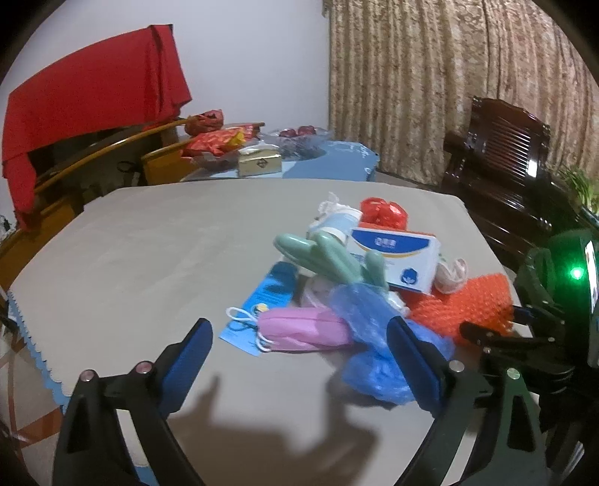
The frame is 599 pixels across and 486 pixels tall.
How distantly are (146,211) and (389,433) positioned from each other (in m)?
0.634

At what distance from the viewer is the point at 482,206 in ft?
3.128

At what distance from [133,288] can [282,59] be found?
2.229 meters

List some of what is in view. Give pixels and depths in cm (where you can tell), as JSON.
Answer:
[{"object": "red-draped cabinet", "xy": [94, 94]}, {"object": "pink face mask", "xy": [300, 331], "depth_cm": 19.3}, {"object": "crumpled blue plastic bag", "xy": [374, 337], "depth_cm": 15.2}, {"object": "grey table", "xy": [131, 262], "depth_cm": 31.6}, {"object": "blue-covered table", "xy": [330, 165], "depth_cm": 66.7}]

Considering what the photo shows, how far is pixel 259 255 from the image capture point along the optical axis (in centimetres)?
32.1

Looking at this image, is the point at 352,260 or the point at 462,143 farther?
the point at 462,143

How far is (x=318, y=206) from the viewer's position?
43.4 centimetres

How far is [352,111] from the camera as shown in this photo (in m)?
2.032

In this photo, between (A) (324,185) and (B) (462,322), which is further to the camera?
(A) (324,185)

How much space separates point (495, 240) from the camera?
3.105 feet

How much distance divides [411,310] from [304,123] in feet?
7.699

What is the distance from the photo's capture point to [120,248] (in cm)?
35.2

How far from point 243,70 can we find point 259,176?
60.26 inches

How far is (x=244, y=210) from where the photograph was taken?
43.5 cm

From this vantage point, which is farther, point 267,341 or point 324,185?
point 324,185

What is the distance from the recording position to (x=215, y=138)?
0.664 m

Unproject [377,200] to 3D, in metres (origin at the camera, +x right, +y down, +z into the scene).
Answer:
(0.124, -0.087, 0.347)

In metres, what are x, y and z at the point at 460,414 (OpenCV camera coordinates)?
(0.046, 0.046, 0.041)
